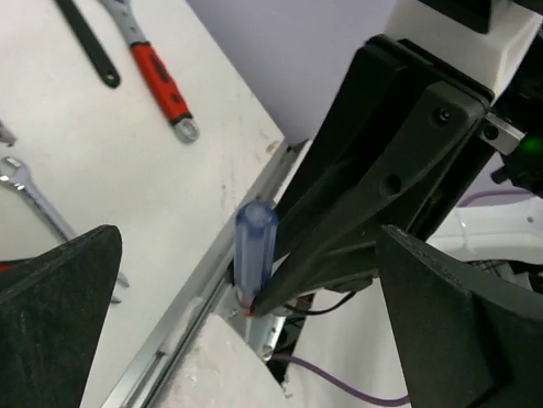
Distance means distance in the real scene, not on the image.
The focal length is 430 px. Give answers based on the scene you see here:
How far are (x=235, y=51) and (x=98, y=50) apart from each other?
0.284m

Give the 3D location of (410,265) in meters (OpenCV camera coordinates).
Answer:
(0.038, 0.017, 0.119)

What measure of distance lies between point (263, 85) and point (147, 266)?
407 millimetres

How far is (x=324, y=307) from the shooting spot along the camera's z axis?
23.67 inches

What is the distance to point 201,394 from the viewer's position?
394 millimetres

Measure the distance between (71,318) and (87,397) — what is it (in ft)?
0.825

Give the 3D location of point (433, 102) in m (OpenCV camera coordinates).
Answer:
(0.061, -0.038, 0.161)

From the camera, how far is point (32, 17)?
1.325 ft

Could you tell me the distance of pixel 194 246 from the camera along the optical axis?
461 mm

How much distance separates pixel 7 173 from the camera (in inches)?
13.06

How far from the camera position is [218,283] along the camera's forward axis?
1.548ft

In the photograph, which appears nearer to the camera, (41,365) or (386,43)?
(41,365)

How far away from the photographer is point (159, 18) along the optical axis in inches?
21.99

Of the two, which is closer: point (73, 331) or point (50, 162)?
point (73, 331)

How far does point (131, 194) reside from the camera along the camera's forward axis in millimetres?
421

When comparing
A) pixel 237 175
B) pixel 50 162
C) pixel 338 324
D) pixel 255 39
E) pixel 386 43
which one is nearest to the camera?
pixel 386 43

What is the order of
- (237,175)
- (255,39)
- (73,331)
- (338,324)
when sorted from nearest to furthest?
(73,331) → (237,175) → (338,324) → (255,39)

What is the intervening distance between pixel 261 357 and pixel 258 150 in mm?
293

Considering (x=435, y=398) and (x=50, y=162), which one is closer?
(x=435, y=398)

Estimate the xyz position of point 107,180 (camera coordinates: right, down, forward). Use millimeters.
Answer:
(-157, -22, 405)

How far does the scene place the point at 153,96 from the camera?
49.5 cm

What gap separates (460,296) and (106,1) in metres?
0.520

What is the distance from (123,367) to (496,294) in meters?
0.335
